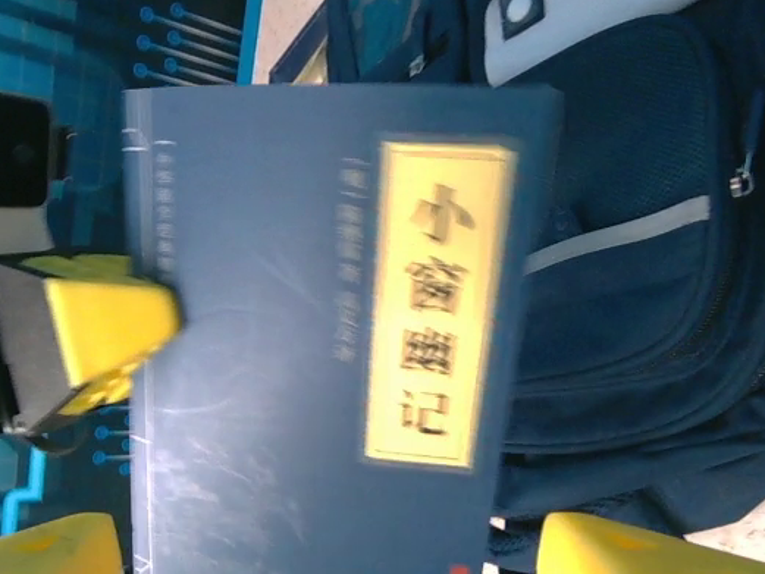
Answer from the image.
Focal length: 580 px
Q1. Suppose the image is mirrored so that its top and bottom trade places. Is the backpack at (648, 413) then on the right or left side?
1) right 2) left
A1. 1

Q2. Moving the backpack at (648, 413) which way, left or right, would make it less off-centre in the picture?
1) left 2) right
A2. 1

